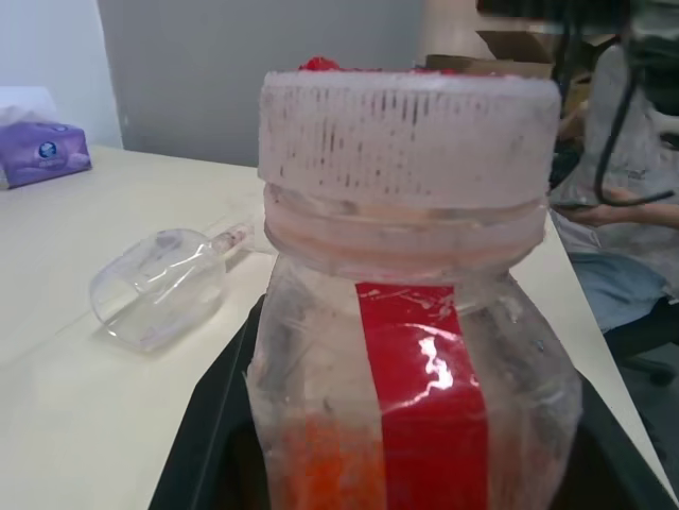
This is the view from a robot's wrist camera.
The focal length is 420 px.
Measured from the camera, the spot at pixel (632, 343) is 0.923 meters away.
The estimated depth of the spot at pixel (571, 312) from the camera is 0.350 meters.
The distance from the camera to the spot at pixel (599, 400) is 0.068 meters.
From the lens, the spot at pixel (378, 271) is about 0.062 meters away.
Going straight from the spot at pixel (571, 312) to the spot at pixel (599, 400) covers 0.322 meters.
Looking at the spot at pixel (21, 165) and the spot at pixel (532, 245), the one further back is the spot at pixel (21, 165).
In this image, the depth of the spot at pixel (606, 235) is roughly 0.897 meters.
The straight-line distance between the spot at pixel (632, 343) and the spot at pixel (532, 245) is 1.078 meters.
